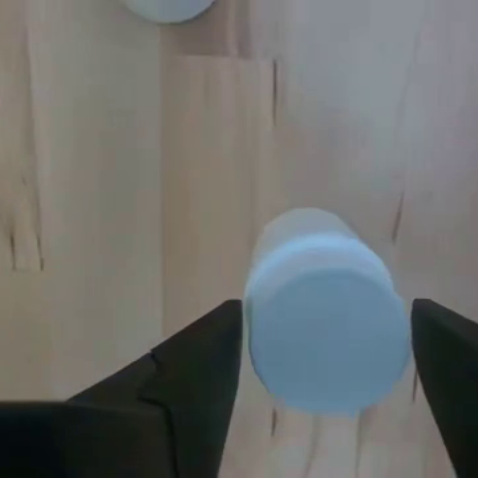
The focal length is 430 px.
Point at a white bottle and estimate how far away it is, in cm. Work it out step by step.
Pixel: (328, 324)
Edges: (244, 311), (404, 311)
Apparent span = 404 - 244 = 160 px
Physical span ≈ 3.5 cm
Distance from the camera = focal length * physical span / apparent span = 430 * 3.5 / 160 = 9.4 cm
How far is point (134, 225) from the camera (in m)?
0.157
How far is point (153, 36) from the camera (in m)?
0.143
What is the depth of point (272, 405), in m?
0.174
